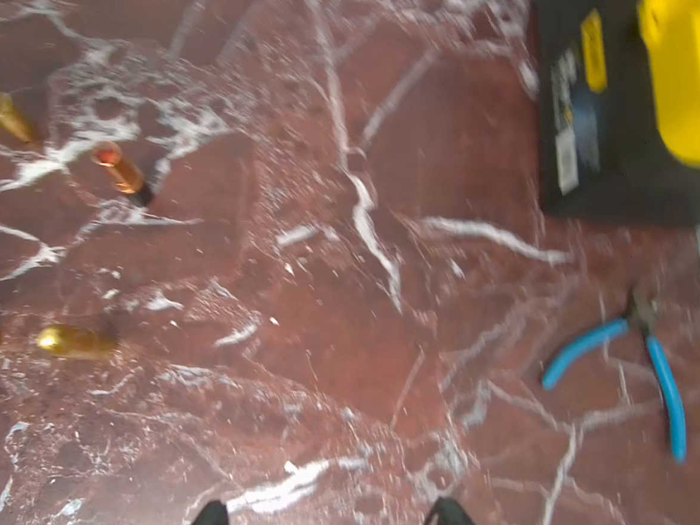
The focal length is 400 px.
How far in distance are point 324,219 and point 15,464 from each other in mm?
275

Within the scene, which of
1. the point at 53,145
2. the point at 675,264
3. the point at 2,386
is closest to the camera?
the point at 2,386

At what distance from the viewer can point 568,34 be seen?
34.6 cm

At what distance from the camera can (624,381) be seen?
1.110 ft

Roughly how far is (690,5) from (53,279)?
0.428 metres

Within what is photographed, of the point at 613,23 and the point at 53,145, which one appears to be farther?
the point at 53,145

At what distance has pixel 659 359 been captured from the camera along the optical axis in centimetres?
33.9

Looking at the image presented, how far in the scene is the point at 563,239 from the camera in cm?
36.1

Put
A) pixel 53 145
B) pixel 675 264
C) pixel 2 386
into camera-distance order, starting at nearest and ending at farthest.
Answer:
pixel 2 386
pixel 53 145
pixel 675 264

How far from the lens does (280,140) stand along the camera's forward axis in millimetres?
344

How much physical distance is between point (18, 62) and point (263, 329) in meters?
0.287

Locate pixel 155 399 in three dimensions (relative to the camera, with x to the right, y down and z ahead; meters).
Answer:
(-0.142, 0.093, 0.281)

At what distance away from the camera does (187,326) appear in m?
0.297

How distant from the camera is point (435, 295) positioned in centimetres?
33.2

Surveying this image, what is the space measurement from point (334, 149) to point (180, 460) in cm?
25.7

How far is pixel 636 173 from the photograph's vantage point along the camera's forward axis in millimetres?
258

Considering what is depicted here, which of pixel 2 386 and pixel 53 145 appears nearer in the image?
pixel 2 386

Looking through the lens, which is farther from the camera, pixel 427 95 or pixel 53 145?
pixel 427 95

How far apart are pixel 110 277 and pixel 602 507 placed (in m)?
0.413

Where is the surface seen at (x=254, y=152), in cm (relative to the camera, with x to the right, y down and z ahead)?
(-8.1, -8.4, 33.8)

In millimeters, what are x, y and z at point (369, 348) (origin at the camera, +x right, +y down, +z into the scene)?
(15, 64, 314)

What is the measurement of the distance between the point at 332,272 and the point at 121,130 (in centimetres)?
20.2

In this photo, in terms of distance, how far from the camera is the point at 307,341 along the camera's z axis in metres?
0.308
